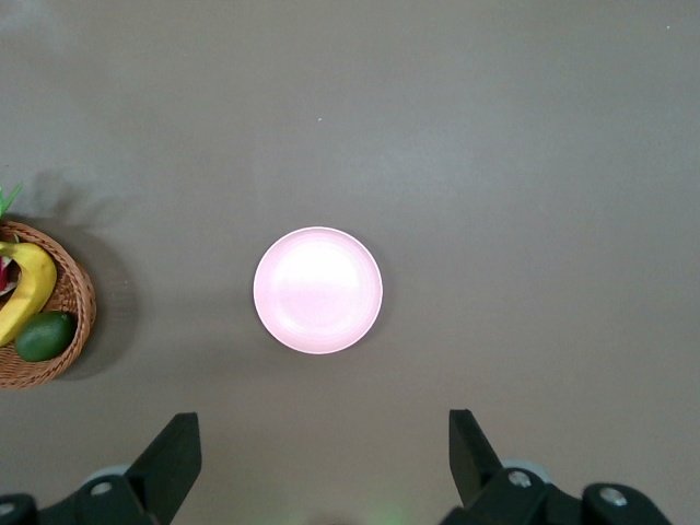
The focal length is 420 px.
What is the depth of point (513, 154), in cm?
65.0
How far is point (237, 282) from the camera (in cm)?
66.6
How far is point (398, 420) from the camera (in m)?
0.694
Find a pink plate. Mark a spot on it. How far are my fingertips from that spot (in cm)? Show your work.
Where the fingertips would meet: at (324, 418), depth ~ 16.4 cm
Pink plate: at (318, 289), depth ~ 66.3 cm
Forward = object depth - fingertip depth = 66.3 - 16.4 = 49.9 cm
Right of the fingertips ~ -4.2 cm
Down from the fingertips ~ -2.1 cm
Straight-line distance = sqrt(forward**2 + right**2 + down**2) = sqrt(49.9**2 + (-4.2)**2 + (-2.1)**2) = 50.1 cm
